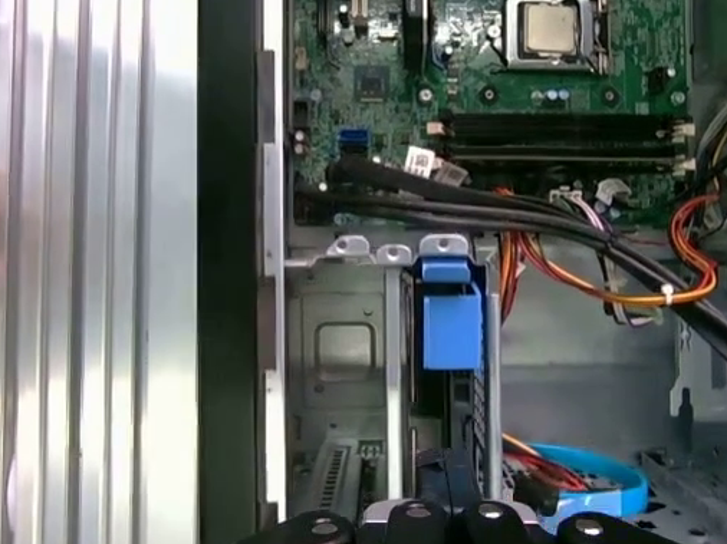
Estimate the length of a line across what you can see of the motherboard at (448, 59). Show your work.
Physical span ≈ 24.5 cm
Endpoints: (292, 59), (687, 59)
Span in pixels = 687 - 292 = 395 px
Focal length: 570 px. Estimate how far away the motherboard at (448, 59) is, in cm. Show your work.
Depth = focal length × physical span / span in pixels = 570 × 24.5 / 395 = 35.4 cm
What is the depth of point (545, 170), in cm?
32.4
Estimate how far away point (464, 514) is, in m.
0.114
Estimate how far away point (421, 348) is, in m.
0.207
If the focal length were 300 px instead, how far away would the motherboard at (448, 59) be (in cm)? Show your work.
Depth = focal length × physical span / span in pixels = 300 × 24.5 / 395 = 18.6 cm
